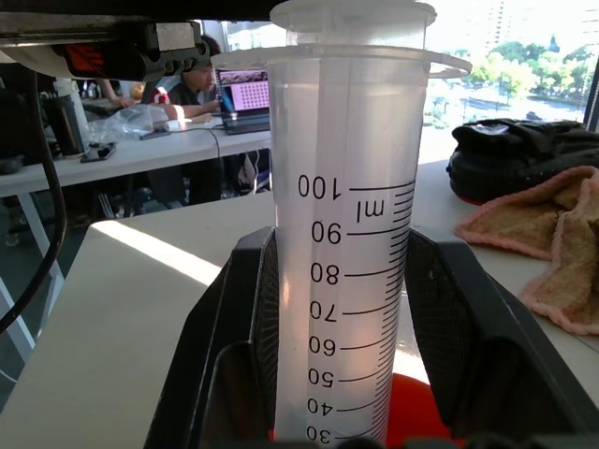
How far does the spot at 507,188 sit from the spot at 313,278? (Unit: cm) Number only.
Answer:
47.8
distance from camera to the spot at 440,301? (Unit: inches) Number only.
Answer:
2.8
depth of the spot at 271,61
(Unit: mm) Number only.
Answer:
77
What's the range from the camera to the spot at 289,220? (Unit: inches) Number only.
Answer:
3.4
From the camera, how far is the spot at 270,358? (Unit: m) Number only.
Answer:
0.073
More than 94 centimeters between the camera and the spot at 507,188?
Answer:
No.
